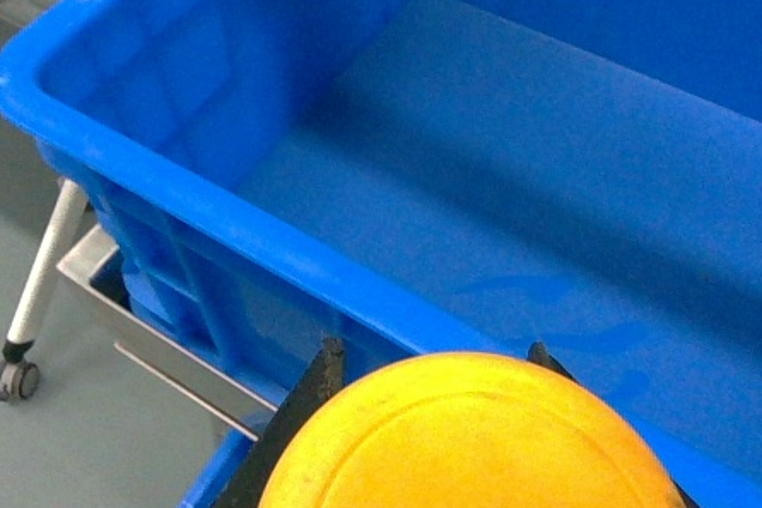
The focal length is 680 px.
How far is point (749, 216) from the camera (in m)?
0.401
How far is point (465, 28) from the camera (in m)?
0.470
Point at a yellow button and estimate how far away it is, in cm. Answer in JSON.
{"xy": [462, 483], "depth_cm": 6.4}
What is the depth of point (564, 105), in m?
0.440
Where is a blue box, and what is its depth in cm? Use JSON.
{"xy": [487, 72], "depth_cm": 45.2}
